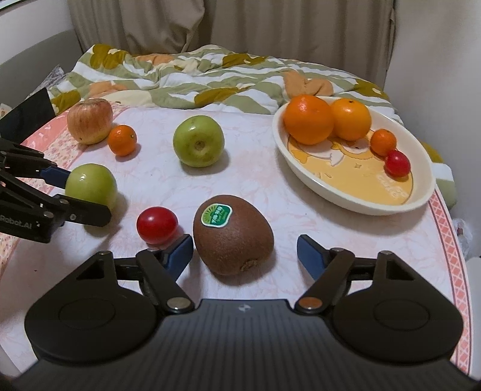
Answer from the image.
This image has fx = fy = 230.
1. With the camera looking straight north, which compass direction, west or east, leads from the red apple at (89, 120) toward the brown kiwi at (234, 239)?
East
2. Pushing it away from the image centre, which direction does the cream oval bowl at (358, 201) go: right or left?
Right
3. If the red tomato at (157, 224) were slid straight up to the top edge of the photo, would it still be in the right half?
No
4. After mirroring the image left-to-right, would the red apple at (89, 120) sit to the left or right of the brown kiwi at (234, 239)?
Right
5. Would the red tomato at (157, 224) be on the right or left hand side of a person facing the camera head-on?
Right
